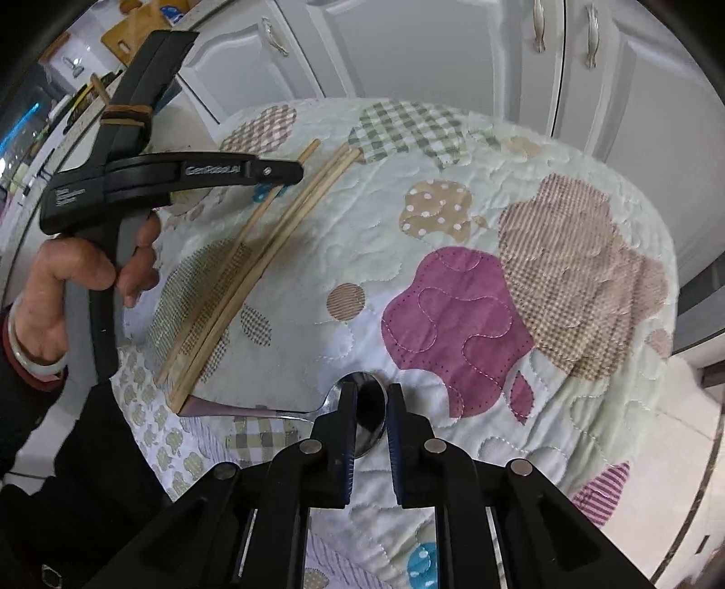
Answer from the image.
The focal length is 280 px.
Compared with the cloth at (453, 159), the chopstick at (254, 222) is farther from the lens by 3.2 cm.
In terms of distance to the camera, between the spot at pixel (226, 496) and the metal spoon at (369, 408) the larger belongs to the metal spoon at (369, 408).
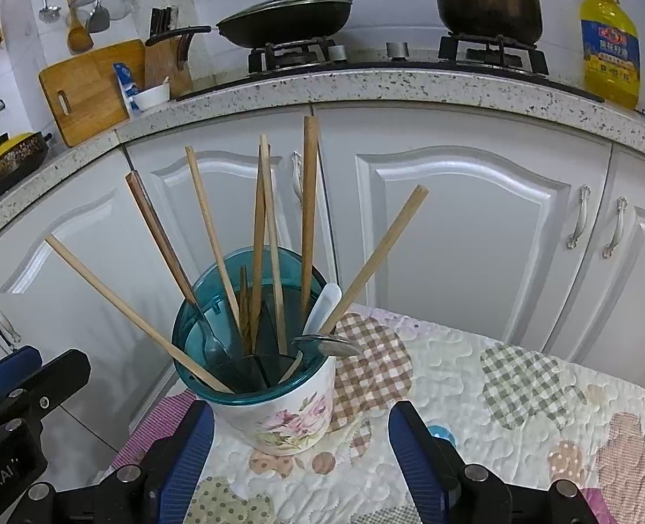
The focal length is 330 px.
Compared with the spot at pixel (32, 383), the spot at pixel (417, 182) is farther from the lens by 37.8 cm.
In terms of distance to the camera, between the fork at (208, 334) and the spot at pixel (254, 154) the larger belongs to the spot at pixel (254, 154).
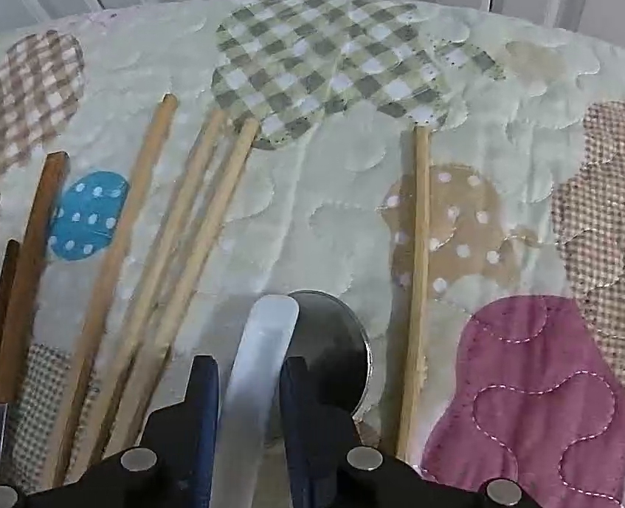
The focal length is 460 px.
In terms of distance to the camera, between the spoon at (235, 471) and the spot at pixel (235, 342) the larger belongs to the spot at pixel (235, 342).
